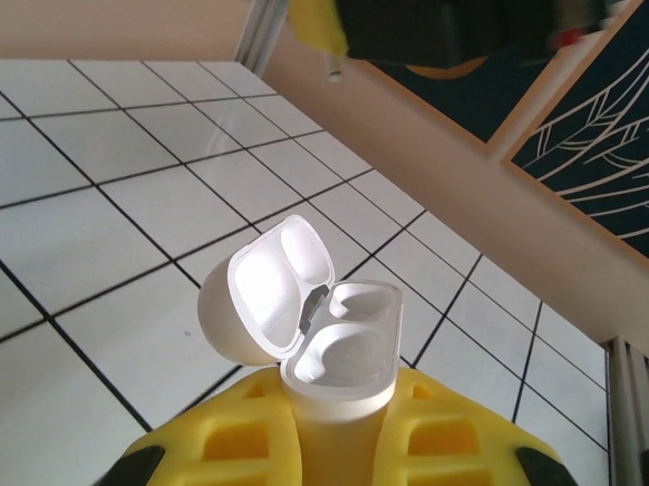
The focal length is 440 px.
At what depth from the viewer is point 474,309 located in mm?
507

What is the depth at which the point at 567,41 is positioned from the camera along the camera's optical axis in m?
0.121

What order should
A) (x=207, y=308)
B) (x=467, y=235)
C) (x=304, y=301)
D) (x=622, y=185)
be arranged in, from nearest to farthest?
(x=207, y=308) < (x=304, y=301) < (x=622, y=185) < (x=467, y=235)

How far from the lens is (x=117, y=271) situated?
31.9 cm

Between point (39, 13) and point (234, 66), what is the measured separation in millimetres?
300

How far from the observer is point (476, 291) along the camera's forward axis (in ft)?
1.772

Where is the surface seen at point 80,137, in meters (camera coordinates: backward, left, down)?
(-0.406, 0.228, -0.098)

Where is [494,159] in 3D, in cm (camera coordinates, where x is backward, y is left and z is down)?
(-64.1, -24.8, -12.1)

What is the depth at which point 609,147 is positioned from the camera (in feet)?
1.867

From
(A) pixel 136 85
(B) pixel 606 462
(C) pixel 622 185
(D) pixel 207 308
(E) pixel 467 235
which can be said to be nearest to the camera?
(D) pixel 207 308

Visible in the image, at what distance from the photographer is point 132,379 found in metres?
0.267

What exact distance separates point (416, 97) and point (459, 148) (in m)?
0.102

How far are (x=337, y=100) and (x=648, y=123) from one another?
431 mm

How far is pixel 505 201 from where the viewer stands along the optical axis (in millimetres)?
651

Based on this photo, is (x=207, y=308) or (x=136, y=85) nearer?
(x=207, y=308)

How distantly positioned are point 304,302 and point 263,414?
0.108 feet

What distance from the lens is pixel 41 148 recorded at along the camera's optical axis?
1.223ft

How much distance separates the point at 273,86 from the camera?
773 mm

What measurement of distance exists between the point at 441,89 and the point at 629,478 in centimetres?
51.6

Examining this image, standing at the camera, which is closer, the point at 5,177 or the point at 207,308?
the point at 207,308

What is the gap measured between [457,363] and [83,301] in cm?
32.5

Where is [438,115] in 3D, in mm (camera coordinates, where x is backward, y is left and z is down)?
(-659, -171, -191)

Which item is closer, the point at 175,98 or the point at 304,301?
the point at 304,301
